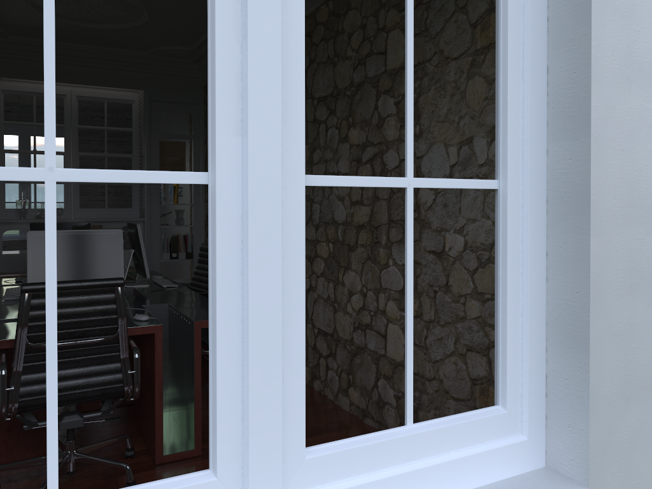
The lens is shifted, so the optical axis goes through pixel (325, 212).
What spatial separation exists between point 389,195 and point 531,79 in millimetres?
1891

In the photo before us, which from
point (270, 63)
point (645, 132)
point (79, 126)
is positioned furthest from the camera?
point (79, 126)

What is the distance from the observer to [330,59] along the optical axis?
3897mm

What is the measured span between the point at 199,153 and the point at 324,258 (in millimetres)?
3241

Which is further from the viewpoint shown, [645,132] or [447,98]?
[447,98]

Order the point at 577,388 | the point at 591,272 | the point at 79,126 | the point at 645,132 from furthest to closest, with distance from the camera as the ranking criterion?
1. the point at 79,126
2. the point at 645,132
3. the point at 591,272
4. the point at 577,388

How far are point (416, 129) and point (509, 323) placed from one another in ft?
5.80

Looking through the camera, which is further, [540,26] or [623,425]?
[623,425]

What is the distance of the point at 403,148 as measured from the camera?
313cm

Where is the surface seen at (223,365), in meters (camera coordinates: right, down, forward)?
(-0.19, 0.29, 1.06)

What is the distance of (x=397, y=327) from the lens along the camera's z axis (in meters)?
3.18

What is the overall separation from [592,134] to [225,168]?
120 centimetres

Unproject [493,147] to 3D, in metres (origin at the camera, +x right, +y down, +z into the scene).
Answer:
(0.75, -0.29, 2.52)

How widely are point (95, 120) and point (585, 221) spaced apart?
20.4ft

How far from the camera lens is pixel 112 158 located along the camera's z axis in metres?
6.58

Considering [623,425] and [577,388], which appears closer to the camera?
[577,388]

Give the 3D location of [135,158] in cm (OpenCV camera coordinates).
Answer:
(-225, -65, 668)

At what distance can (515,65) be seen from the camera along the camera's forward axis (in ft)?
4.58

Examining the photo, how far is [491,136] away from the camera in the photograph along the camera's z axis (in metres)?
2.54

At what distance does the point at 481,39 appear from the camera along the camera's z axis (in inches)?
102

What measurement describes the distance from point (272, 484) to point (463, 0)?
7.70 feet

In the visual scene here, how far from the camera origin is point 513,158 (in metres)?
1.40

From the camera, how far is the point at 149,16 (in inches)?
191
